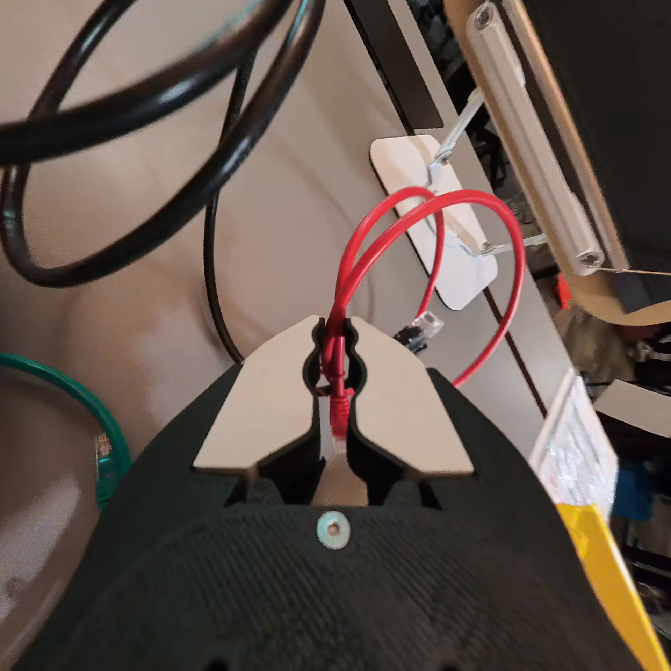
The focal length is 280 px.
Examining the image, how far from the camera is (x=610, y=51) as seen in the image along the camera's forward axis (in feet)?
0.61

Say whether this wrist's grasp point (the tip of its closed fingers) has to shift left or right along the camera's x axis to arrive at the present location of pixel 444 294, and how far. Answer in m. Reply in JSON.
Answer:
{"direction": "right", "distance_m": 0.132}

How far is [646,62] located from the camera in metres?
0.18

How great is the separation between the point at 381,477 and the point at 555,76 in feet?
0.96

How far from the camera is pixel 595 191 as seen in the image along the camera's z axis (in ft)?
0.68

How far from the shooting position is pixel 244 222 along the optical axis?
0.22 meters

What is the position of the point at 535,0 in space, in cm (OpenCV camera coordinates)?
(13.6, -22.7, 19.1)

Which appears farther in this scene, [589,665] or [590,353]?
[590,353]

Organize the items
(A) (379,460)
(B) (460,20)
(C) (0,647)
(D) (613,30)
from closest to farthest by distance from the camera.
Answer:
(A) (379,460) → (C) (0,647) → (D) (613,30) → (B) (460,20)

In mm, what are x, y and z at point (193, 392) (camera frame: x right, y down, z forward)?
(-90, 36, 178)

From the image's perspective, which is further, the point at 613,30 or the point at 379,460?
the point at 613,30

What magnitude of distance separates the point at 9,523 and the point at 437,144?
54.3cm

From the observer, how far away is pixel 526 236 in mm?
2460

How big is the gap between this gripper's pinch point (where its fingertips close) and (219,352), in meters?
0.09

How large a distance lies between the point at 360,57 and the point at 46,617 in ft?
1.81

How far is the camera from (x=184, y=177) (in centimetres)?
20.3

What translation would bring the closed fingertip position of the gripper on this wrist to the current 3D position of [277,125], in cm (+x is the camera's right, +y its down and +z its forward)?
(-5.3, -18.6, 11.4)

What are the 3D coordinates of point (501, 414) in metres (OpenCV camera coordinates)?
(0.212, 0.101, 0.361)

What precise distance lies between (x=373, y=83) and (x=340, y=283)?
37.6cm

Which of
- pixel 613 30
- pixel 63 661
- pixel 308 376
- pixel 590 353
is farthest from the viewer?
pixel 590 353

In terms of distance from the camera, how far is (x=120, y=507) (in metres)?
0.06

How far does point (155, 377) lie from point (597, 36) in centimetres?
35.9

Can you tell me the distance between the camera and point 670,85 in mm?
182

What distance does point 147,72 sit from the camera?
8.04 inches

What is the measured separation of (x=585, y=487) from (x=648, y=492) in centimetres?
237.6

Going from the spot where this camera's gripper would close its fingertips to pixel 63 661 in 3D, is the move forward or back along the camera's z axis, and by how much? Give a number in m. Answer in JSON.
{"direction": "back", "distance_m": 0.108}
